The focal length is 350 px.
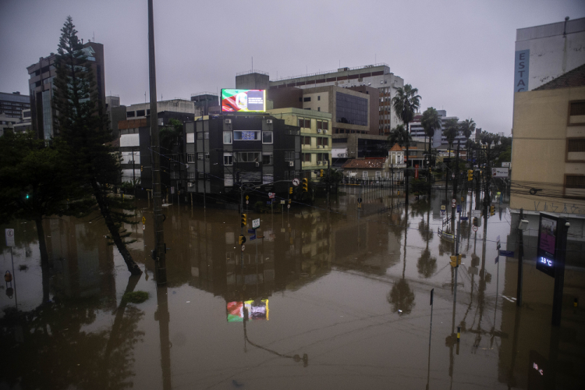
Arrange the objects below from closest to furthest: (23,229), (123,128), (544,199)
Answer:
(544,199) → (23,229) → (123,128)

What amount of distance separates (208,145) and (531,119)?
31926 millimetres

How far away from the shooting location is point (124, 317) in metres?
14.3

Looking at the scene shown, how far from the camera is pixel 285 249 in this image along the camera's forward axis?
25.0 m

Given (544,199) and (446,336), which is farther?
(544,199)

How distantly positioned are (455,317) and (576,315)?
480 centimetres

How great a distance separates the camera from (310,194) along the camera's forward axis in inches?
1791

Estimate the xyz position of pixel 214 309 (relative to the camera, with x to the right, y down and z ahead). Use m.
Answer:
(-3.37, 4.91, 15.16)

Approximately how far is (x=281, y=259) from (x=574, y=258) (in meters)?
18.8

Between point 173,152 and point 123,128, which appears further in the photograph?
point 123,128

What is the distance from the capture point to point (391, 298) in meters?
16.3

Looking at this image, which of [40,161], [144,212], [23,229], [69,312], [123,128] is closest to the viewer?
[69,312]

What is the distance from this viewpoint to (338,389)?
9727 mm

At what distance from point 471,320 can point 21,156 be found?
23429 millimetres

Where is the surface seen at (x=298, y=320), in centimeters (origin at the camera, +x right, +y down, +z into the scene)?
(23, 496, 1391)

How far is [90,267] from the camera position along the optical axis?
821 inches

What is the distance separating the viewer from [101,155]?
61.2 feet

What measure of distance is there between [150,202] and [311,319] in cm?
4426

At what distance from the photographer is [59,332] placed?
12.8 m

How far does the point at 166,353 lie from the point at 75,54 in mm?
16205

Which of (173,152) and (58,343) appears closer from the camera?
(58,343)

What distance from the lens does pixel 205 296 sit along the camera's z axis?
1662 centimetres

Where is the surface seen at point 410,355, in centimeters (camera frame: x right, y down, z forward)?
(382, 519, 1142)
